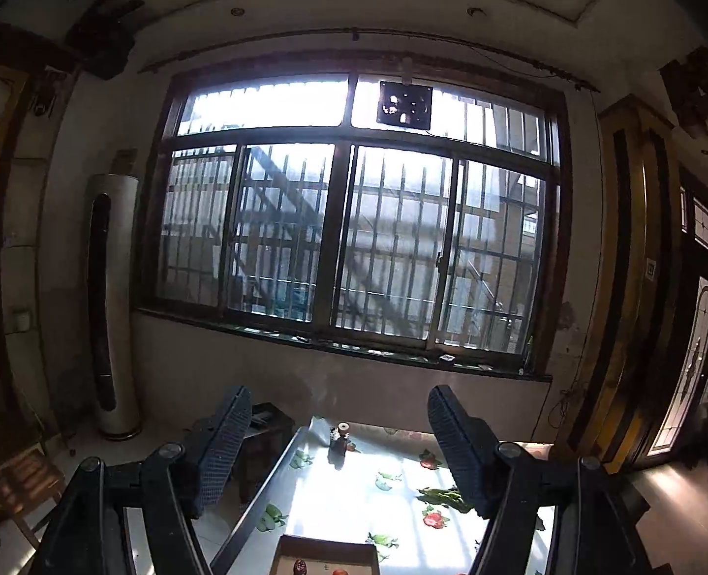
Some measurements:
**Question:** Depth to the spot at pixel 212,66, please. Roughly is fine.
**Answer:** 5ft

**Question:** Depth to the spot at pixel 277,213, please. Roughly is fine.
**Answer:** 5ft

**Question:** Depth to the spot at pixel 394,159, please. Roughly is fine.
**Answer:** 5ft

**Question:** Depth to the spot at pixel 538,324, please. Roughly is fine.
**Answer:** 5ft

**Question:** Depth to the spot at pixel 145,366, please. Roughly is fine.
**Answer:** 5ft

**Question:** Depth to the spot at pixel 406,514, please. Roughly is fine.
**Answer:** 2ft

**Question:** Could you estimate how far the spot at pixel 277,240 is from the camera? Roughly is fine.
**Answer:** 5ft

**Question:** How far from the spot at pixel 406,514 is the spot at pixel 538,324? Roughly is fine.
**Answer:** 4ft

